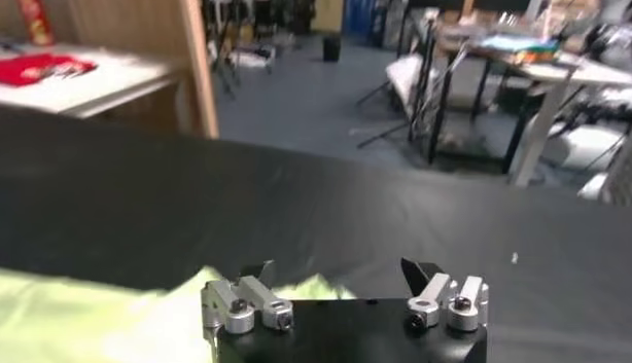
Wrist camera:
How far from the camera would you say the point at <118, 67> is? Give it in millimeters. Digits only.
1037
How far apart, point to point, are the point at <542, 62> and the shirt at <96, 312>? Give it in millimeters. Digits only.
1618
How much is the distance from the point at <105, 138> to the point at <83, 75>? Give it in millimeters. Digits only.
489
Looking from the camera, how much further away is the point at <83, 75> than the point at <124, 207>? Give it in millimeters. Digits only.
512
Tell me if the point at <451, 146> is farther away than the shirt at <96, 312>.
yes
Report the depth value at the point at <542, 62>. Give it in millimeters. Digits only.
1327
